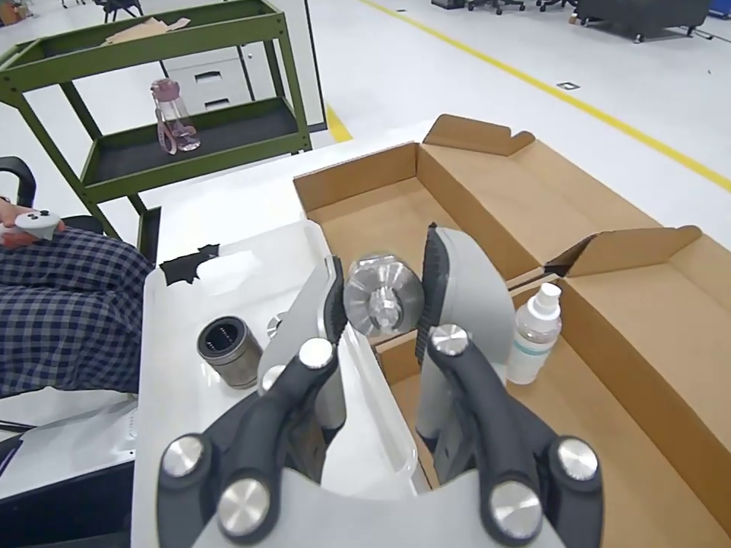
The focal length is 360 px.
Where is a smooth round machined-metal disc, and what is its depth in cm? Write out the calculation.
Location: (384, 307)
Edges: (345, 296), (423, 296)
Size in the image = 423 - 345 = 78 px
Actual size ≈ 2.4 cm
Depth = focal length × actual size / size in the image = 360 × 2.4 / 78 = 11.1 cm
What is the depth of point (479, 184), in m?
0.519
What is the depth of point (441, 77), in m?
2.538
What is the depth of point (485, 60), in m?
2.747
